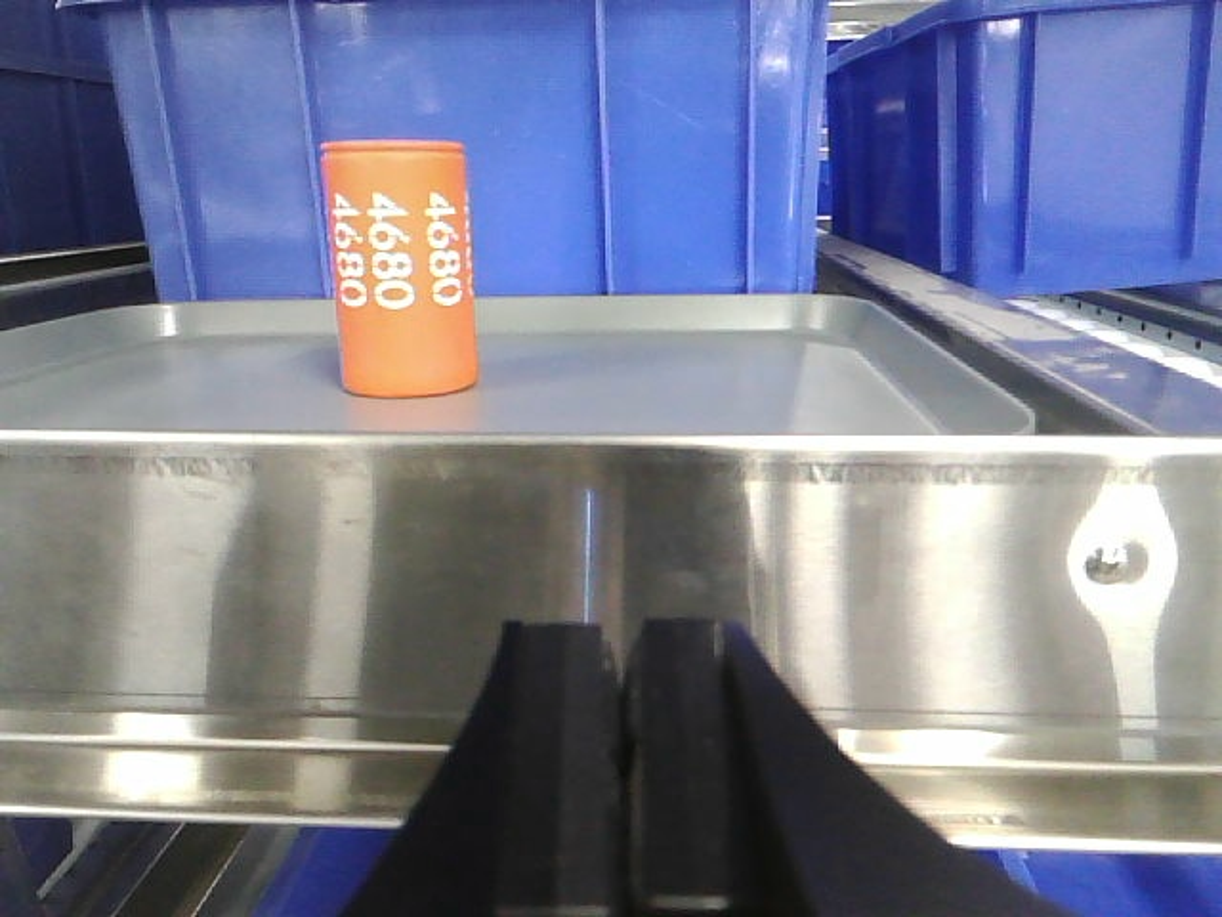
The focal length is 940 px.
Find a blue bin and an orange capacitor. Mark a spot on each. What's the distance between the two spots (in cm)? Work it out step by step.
Blue bin: at (1028, 144), depth ≈ 54.1 cm
Orange capacitor: at (396, 191), depth ≈ 28.8 cm
Gap in the image plane ≈ 31.5 cm
Depth gap = 54.1 − 28.8 = 25.3 cm
Total distance = √(gap in the image plane² + depth gap²) = √(31.5² + 25.3²) = 40.4 cm
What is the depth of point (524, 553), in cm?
20.7
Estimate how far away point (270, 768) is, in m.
0.223
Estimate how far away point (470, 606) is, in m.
0.212
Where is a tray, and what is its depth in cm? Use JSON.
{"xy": [575, 363], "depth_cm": 36.6}
